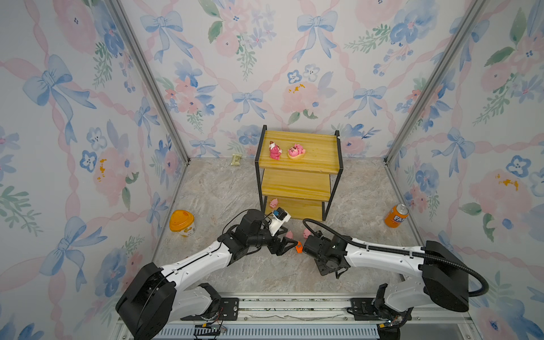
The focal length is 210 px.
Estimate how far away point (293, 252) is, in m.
0.890
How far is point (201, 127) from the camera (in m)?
1.101
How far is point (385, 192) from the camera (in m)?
1.078
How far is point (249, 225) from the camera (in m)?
0.621
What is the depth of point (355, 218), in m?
0.989
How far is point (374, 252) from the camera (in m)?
0.519
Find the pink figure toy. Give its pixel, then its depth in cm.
(275, 152), 71.7 cm
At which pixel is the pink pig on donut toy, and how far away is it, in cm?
(295, 152), 72.9 cm
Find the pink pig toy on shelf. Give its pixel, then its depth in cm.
(273, 203), 100.0 cm
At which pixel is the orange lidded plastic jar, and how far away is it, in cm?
(182, 221), 85.3 cm
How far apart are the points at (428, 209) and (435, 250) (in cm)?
60.0
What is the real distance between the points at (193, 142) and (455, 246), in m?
1.274
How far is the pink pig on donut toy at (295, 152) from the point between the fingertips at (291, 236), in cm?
30.7
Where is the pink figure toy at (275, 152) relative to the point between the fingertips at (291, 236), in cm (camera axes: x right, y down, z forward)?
-6.1, -30.4, -6.7
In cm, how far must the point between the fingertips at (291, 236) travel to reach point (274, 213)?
14.7
